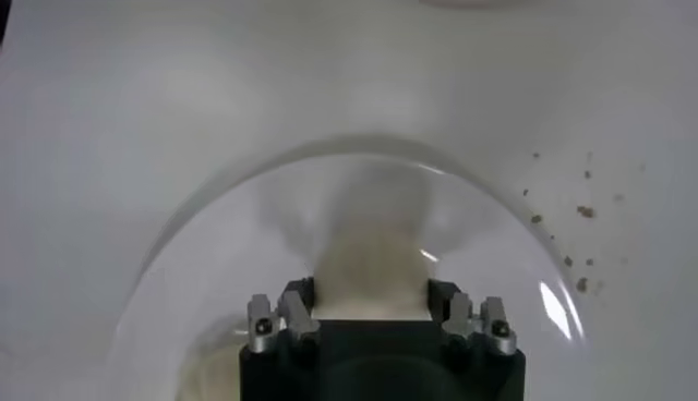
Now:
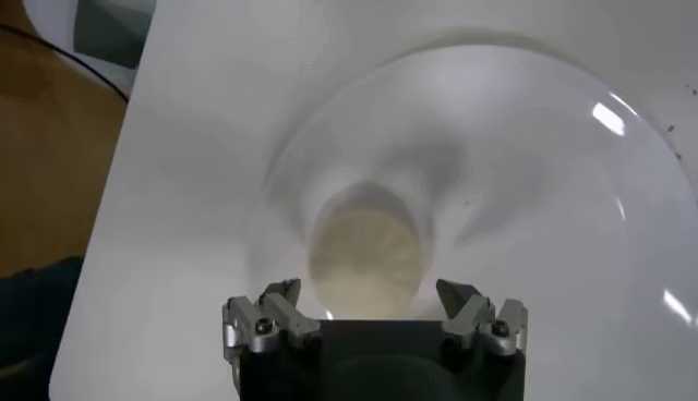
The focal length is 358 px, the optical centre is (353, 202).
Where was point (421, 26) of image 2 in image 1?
[258, 151]
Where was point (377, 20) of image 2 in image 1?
[215, 152]
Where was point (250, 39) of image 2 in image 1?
[89, 193]
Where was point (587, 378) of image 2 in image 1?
out of view
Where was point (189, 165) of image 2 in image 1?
[36, 335]
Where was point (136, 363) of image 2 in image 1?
out of view
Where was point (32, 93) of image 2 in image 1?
out of view
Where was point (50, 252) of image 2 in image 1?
out of view
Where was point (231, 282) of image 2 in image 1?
out of view
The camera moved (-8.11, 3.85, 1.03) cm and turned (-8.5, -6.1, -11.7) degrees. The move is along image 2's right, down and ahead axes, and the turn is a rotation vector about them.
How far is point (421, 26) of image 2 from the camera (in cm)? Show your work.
Match in image 1: (258, 151)
Lens distortion: small
Corrected for the turn = (258, 151) rotated by (8.5, 6.1, 11.7) degrees = (313, 82)
Shift in x = 313 - 421 = -108 px
Pixels from centre = 313 - 353 = -40 px
Depth = (focal length * move right - pixels from centre * move ahead) / shift = (358 * (-8.11) - (-40) * 1.03) / (-108) = (-2903.38 - (-41.2)) / (-108) = -2862.18 / (-108) = 26.5 cm
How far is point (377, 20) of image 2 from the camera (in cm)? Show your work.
Match in image 1: (215, 152)
Lens distortion: small
Corrected for the turn = (215, 152) rotated by (8.5, 6.1, 11.7) degrees = (271, 76)
Shift in x = 271 - 377 = -106 px
Pixels from centre = 271 - 353 = -82 px
Depth = (focal length * move right - pixels from centre * move ahead) / shift = (358 * (-8.11) - (-82) * 1.03) / (-106) = (-2903.38 - (-84.46)) / (-106) = -2818.92 / (-106) = 26.6 cm
